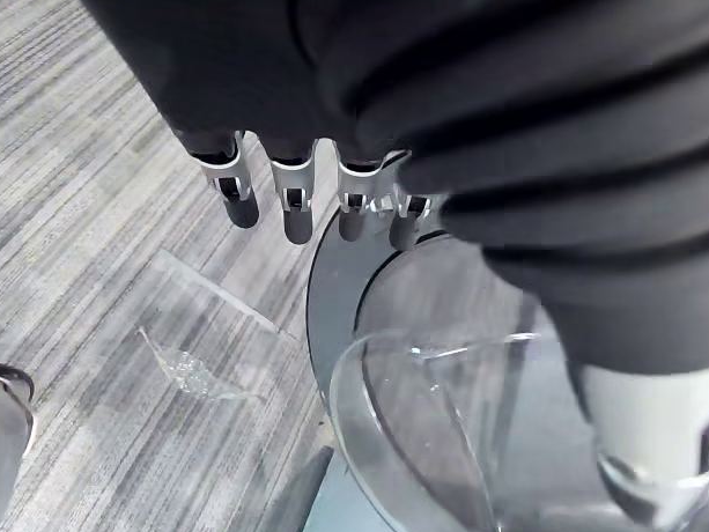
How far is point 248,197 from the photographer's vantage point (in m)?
0.16

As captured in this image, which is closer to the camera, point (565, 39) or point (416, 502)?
point (565, 39)

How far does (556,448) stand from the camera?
0.23 metres

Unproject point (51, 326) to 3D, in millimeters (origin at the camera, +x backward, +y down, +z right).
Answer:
(-478, 83, -409)

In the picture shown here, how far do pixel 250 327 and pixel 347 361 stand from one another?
0.43 meters

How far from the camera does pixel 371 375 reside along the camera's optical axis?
251mm

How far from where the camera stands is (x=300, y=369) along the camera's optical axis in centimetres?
68.0

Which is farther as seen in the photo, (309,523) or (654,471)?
(309,523)

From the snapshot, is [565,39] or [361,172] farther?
[361,172]

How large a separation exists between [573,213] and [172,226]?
0.65 meters

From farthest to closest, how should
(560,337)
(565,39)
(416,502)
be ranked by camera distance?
(416,502) → (560,337) → (565,39)

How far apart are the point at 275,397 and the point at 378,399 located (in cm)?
44.7

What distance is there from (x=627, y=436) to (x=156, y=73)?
143 millimetres

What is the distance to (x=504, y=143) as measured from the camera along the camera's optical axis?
0.176 feet

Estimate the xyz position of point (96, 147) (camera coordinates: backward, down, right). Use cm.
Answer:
(-55.7, -18.3, -39.9)

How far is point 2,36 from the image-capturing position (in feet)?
1.69

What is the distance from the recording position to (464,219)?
2.81 inches

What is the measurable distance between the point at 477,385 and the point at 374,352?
0.08 meters

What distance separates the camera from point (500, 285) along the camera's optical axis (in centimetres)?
23.9

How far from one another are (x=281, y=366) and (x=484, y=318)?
1.636ft

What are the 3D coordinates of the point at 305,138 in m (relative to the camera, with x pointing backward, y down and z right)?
(-0.082, -0.029, -0.011)

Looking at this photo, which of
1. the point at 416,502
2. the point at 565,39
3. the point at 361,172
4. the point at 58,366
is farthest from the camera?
the point at 58,366

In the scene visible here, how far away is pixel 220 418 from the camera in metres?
0.57
